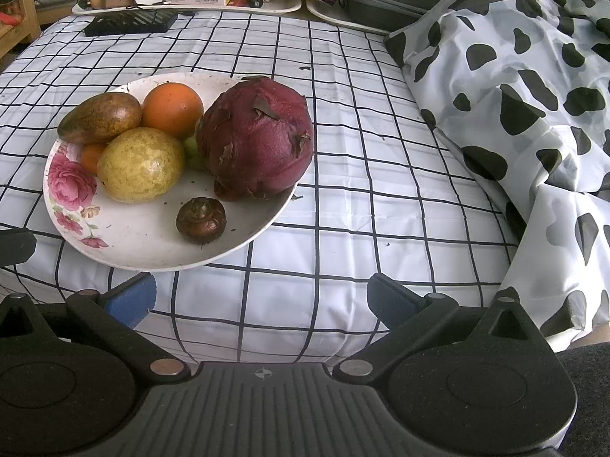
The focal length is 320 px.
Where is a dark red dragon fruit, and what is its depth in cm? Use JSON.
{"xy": [256, 139], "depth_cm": 17.2}
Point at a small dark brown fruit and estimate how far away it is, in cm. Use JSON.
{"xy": [201, 220], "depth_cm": 20.3}
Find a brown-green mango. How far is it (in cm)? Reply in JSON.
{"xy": [100, 117], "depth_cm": 20.7}
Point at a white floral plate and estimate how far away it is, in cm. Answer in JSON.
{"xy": [138, 242], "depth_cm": 21.0}
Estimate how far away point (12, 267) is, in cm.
19.4
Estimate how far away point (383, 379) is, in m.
0.054
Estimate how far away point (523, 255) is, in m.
0.195
